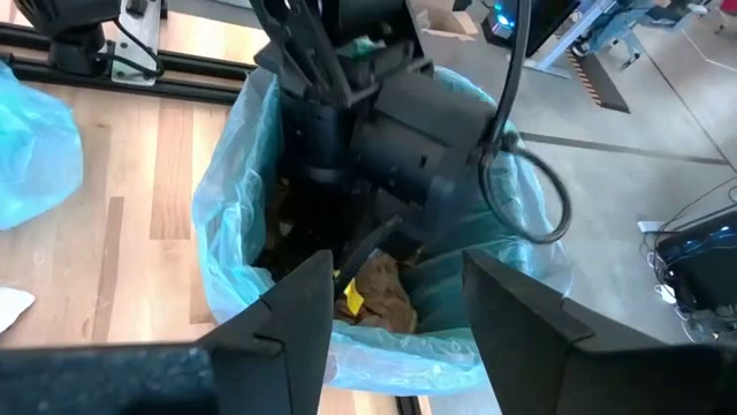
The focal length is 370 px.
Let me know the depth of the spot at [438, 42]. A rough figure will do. about 225 cm
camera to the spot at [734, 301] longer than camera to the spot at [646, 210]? no
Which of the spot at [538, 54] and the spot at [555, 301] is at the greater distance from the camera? the spot at [538, 54]
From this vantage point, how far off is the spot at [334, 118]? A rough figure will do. about 23 cm
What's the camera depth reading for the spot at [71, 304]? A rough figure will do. about 37 cm
